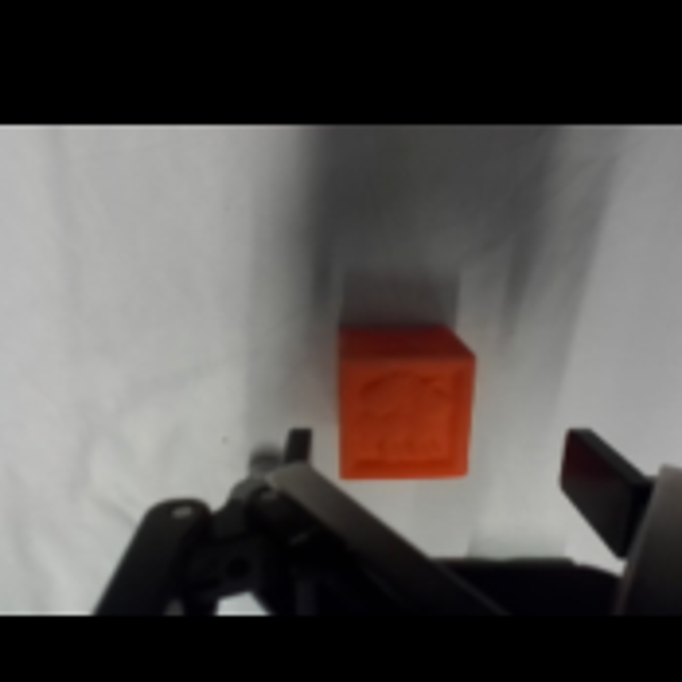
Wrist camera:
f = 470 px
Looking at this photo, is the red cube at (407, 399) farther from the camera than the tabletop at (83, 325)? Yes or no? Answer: no
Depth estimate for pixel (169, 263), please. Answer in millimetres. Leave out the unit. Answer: 227
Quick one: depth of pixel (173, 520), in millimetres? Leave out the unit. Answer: 96
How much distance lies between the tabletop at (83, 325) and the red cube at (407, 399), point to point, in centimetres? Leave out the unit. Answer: 16.2
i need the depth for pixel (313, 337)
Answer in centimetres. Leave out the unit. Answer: 23.4
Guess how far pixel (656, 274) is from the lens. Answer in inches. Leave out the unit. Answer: 9.0
